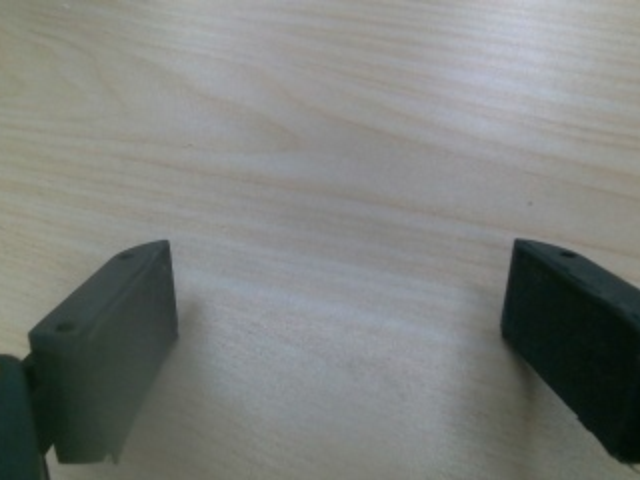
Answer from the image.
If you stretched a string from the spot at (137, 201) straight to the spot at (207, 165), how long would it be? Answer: roughly 2.2 cm
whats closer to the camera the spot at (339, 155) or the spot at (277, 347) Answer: the spot at (277, 347)
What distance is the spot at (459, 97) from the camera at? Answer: roughly 14.4 cm
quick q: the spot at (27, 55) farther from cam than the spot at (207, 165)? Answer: yes
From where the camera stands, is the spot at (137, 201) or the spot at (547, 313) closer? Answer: the spot at (547, 313)
